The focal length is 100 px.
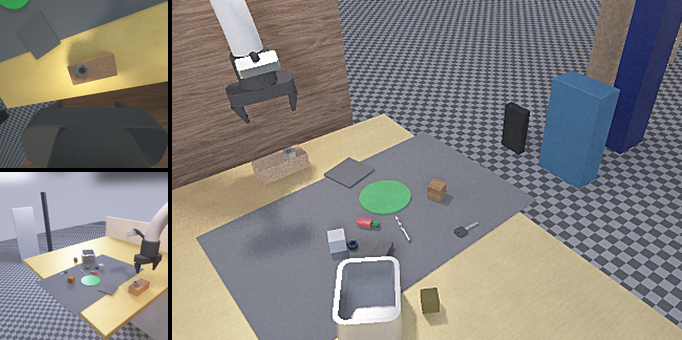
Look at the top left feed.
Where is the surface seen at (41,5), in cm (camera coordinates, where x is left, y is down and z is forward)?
(9.2, -17.1, 21.4)

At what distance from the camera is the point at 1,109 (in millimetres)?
1517

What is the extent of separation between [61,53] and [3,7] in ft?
0.528

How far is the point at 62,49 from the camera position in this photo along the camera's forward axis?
24.9cm

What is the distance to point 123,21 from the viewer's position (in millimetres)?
219

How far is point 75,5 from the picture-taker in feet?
0.692

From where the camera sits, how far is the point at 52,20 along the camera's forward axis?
0.733 feet

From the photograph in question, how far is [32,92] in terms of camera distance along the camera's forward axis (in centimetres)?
30.4

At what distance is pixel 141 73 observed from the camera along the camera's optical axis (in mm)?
261

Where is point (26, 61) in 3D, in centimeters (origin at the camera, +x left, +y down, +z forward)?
(15.6, -6.0, 26.7)

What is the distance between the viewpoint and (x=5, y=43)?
250 mm

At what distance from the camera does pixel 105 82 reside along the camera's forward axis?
0.904ft

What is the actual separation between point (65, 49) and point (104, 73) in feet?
0.371

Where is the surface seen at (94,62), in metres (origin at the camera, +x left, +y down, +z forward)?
(-0.023, -0.048, 0.221)

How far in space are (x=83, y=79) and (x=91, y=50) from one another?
74 mm
